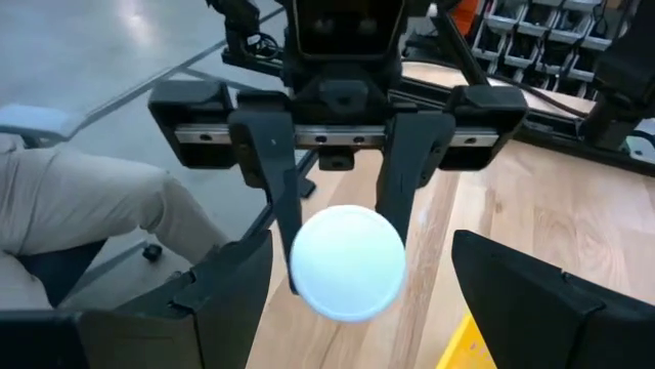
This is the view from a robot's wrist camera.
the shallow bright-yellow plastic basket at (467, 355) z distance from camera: 25.8 centimetres.
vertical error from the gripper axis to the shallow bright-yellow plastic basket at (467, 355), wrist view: Down: 16.0 centimetres.
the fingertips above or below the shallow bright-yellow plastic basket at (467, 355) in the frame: Above.
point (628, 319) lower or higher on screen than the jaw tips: Lower.
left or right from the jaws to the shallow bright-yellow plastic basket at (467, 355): Right.
